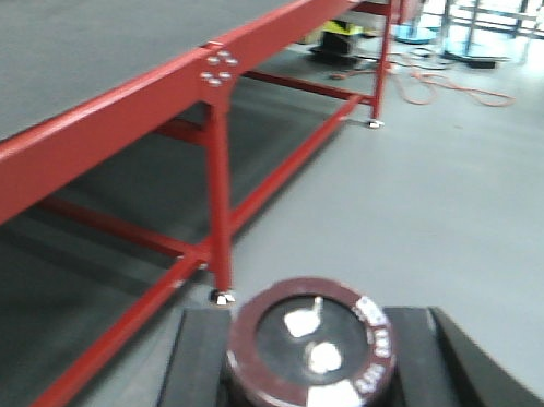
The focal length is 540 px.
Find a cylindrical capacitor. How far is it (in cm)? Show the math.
Pixel: (311, 351)
Endpoints: (232, 379), (389, 379)
Size in the image = 389 - 232 = 157 px
Real size ~ 2.7 cm
Depth = focal length * real size / size in the image = 540 * 2.7 / 157 = 9.3 cm
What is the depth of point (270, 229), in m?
1.933
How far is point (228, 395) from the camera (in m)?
0.095
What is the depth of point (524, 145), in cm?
237.0
